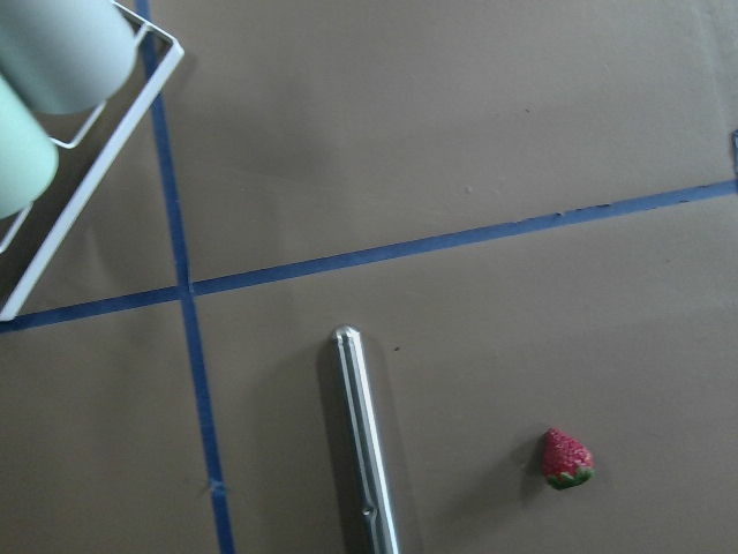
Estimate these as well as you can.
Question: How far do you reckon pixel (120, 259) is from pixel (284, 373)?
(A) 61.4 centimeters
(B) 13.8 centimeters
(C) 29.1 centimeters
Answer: (B)

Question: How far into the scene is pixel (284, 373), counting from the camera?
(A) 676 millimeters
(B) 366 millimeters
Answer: (B)

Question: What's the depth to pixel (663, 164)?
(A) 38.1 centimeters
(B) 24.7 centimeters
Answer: (A)

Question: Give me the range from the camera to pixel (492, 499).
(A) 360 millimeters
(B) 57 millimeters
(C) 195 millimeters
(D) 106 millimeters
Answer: (A)

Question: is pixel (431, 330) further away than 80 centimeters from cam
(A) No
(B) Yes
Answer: (A)

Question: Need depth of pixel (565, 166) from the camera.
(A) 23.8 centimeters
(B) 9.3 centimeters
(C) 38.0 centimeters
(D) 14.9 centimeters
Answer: (C)

